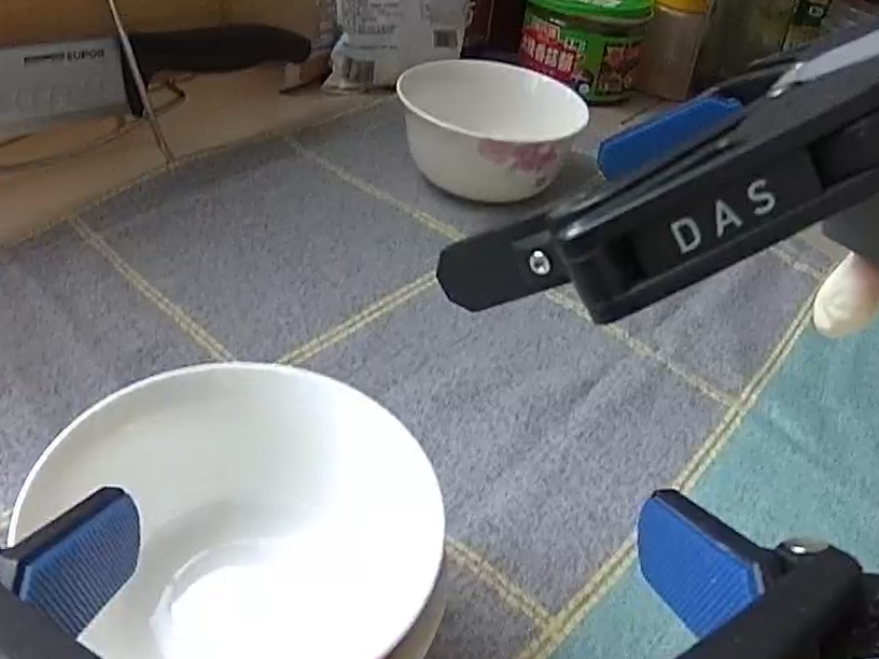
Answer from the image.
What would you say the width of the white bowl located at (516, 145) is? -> About 9.0 cm.
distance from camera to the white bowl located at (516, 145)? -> About 40.8 cm.
